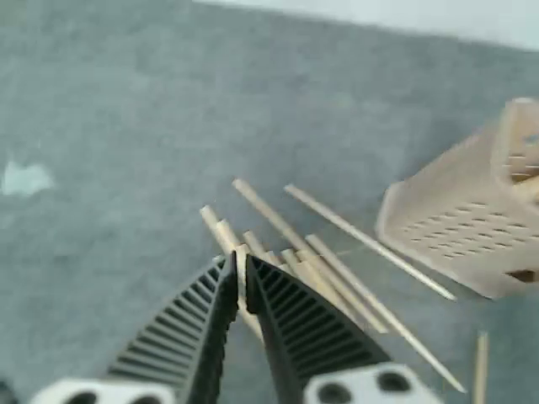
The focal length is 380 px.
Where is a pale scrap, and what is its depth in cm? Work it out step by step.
Location: (25, 177)
Endpoints: (26, 196), (28, 165)
Apparent size = sqrt((28 - 26)^2 + (196 - 165)^2) = 31 px
Actual size: about 2.3 cm
Depth = focal length * actual size / apparent size = 380 * 2.3 / 31 = 28.2 cm
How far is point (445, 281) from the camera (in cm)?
34.0
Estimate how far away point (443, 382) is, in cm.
32.9
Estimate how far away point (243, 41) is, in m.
0.332
